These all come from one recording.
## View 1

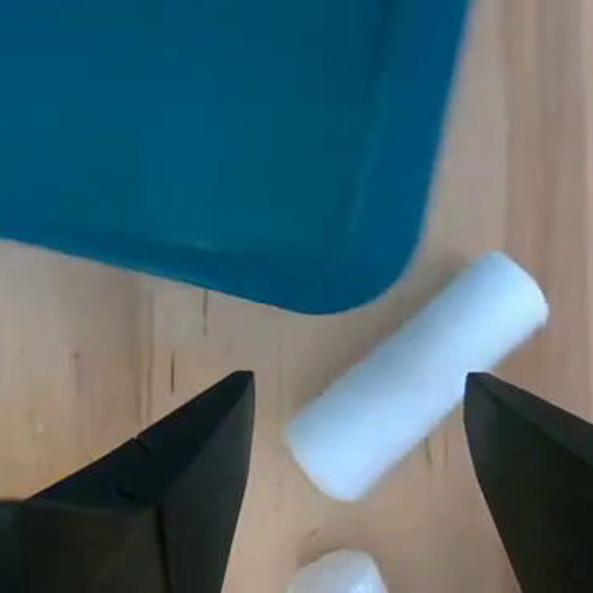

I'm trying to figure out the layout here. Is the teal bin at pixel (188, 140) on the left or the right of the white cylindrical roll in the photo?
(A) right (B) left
(B) left

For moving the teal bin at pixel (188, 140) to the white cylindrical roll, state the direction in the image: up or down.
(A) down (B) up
(A) down

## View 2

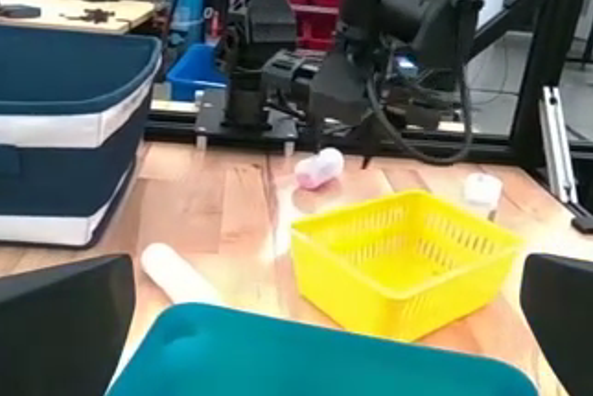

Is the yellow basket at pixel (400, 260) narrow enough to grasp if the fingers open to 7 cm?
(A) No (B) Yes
(A) No

